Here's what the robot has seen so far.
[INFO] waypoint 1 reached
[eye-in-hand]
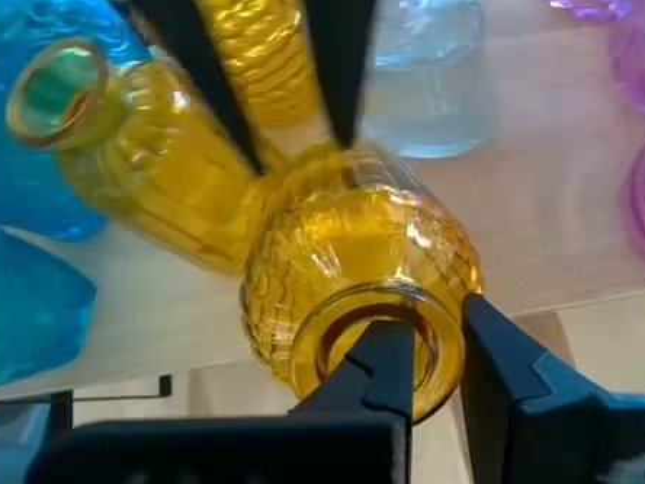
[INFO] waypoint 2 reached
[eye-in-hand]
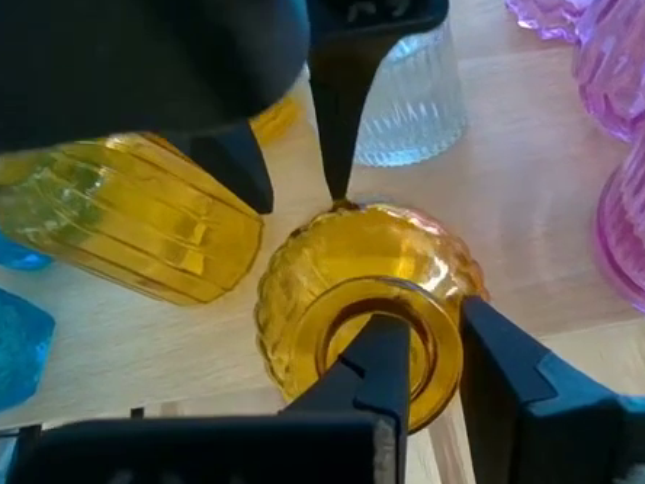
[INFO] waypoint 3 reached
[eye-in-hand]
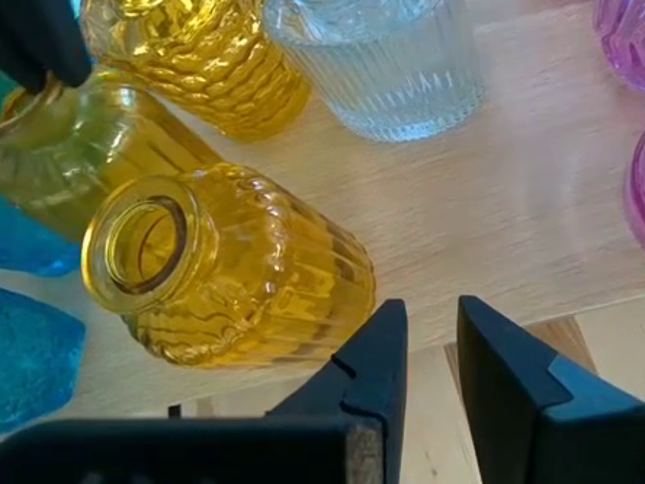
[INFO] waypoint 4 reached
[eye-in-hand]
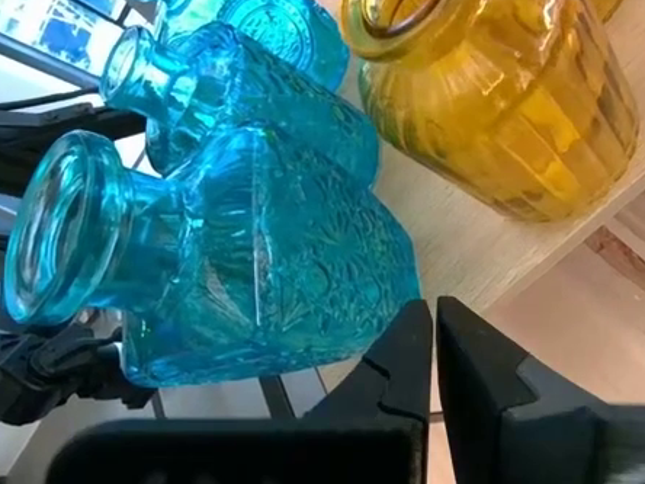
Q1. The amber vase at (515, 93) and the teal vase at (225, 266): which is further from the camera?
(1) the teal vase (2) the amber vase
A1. 1

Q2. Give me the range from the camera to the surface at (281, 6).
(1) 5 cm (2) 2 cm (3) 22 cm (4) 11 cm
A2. 3

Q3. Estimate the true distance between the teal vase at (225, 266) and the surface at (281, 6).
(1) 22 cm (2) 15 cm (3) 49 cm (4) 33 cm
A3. 2

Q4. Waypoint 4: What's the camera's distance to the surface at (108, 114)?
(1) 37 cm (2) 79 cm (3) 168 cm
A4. 1

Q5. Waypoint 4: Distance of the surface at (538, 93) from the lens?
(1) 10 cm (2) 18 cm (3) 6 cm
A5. 1

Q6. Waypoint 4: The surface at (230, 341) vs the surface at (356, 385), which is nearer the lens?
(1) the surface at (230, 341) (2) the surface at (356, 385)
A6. 2

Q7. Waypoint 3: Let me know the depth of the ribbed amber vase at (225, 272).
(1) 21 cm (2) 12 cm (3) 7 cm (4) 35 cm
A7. 2

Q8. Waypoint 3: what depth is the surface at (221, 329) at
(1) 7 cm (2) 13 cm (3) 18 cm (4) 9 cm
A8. 2

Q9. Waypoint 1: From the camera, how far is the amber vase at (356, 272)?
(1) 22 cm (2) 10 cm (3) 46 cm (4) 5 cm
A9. 2

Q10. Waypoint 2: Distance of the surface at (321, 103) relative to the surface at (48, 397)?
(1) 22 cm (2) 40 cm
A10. 1

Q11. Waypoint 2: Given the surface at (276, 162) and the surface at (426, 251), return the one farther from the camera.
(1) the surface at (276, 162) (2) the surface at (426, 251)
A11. 1

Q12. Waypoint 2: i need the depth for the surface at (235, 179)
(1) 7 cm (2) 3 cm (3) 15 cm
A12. 3

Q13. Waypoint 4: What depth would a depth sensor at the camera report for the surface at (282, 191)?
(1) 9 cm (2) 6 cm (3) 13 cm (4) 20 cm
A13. 3

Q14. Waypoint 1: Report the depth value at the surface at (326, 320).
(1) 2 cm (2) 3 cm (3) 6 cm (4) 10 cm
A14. 4

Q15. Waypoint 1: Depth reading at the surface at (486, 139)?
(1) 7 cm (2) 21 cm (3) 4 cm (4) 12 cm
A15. 2

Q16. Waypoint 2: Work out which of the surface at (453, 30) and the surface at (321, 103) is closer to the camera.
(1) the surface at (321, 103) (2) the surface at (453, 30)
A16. 1

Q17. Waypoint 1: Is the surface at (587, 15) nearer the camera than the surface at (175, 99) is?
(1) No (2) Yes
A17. 1

